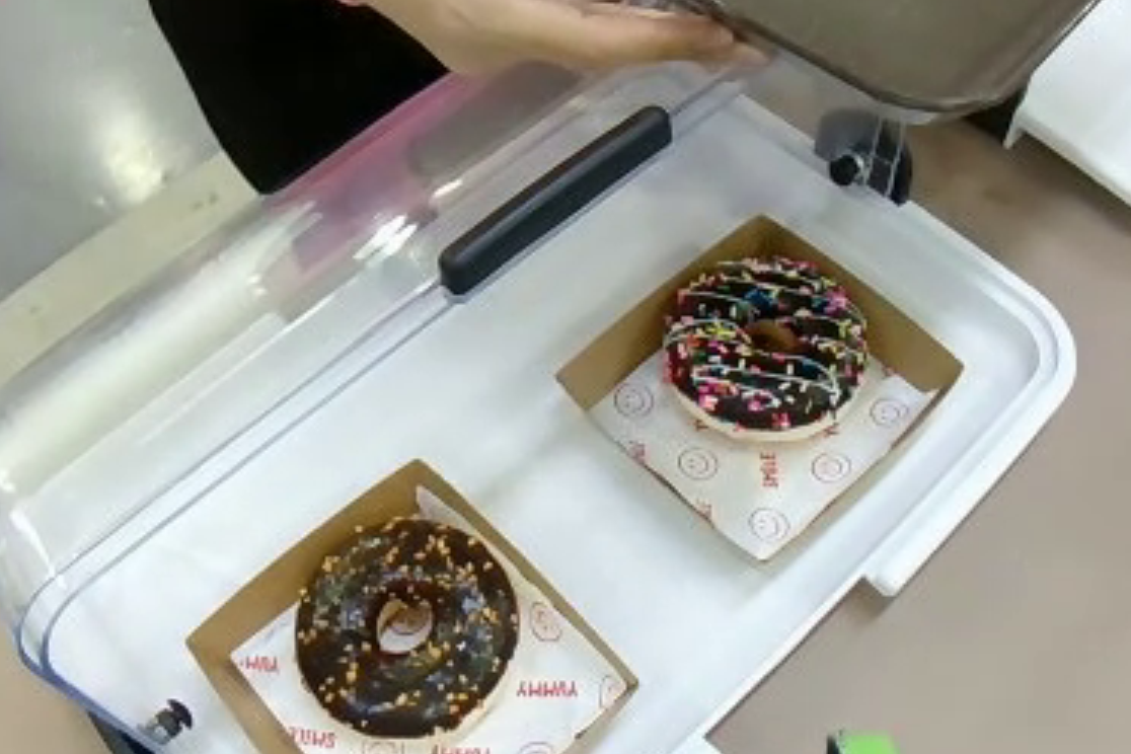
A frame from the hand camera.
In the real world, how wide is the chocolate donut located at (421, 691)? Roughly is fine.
The physical width of the chocolate donut located at (421, 691) comes out to 0.09 m.

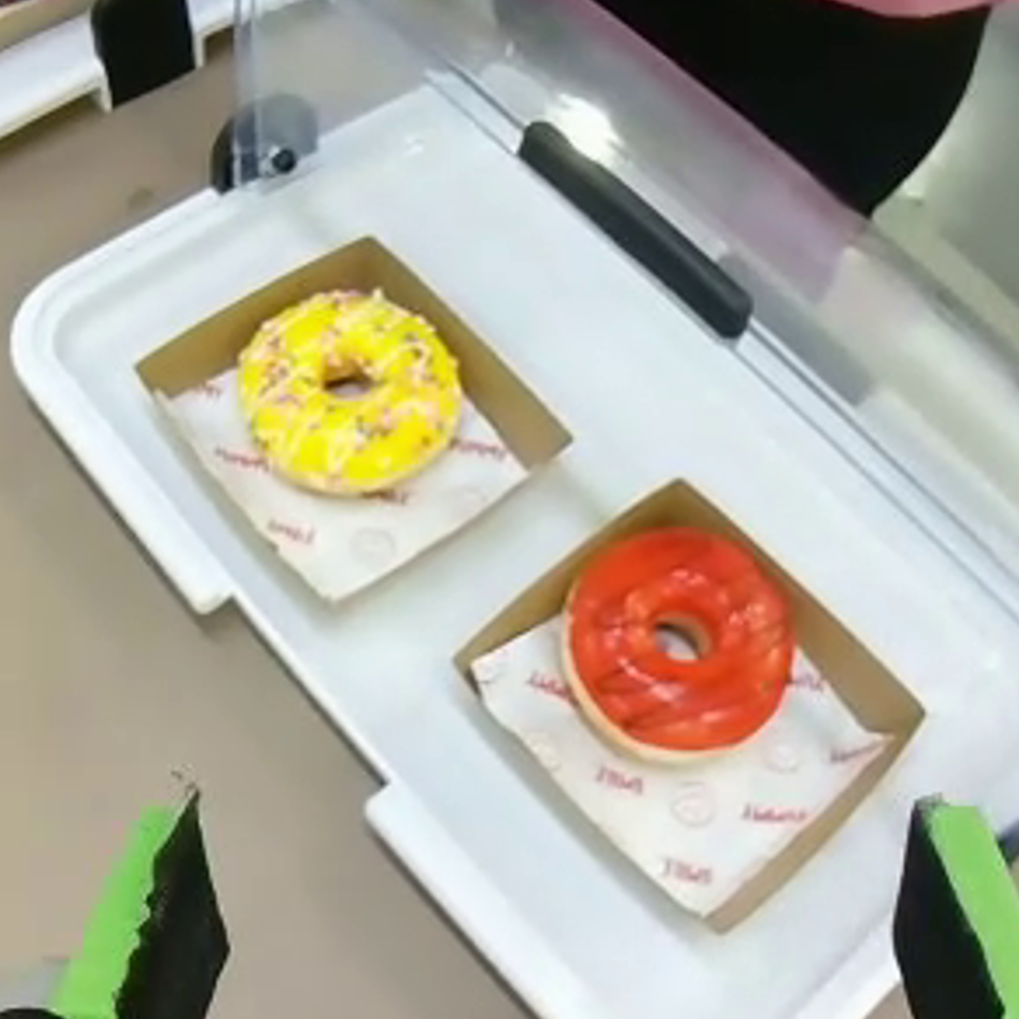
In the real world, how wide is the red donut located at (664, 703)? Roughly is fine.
The physical width of the red donut located at (664, 703) comes out to 0.09 m.

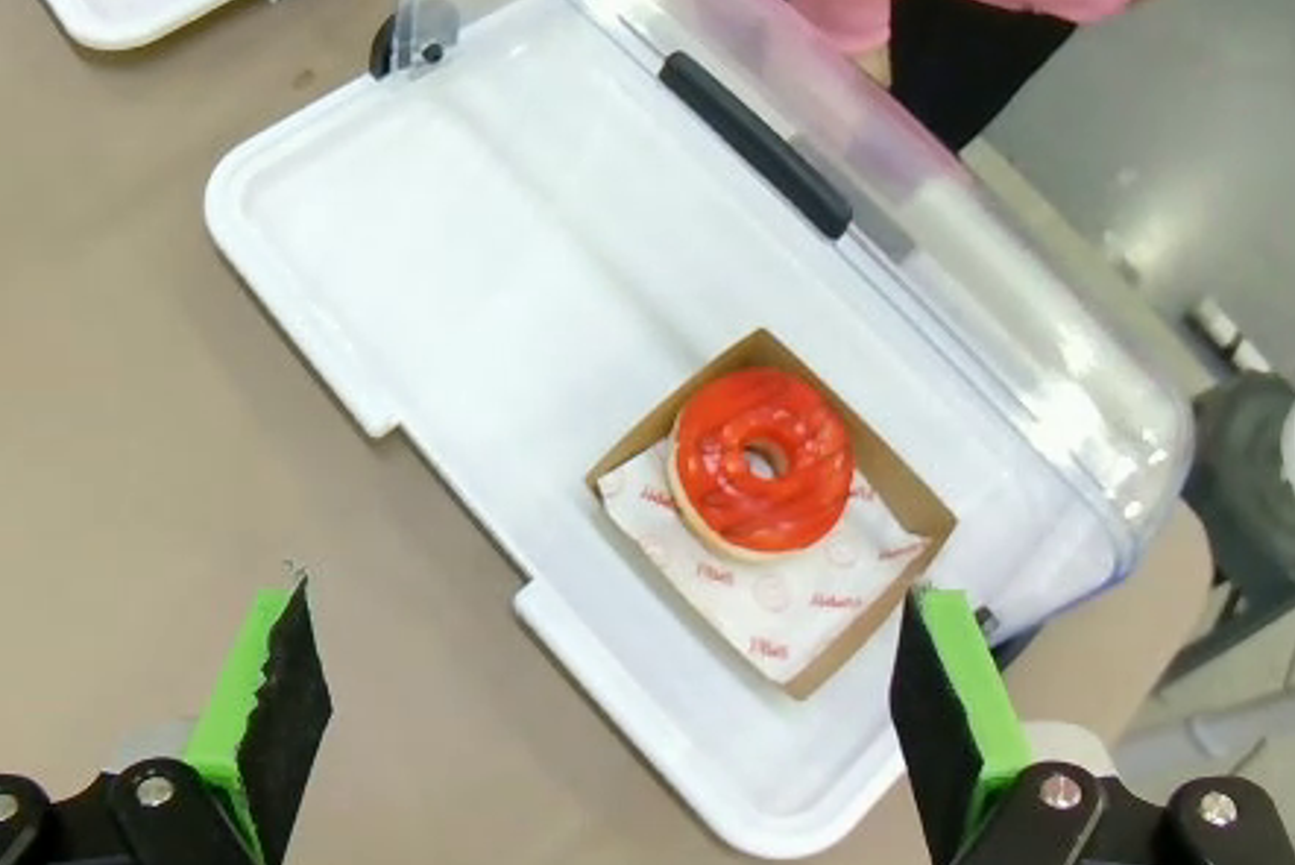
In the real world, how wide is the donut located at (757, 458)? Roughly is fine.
The physical width of the donut located at (757, 458) comes out to 0.09 m.

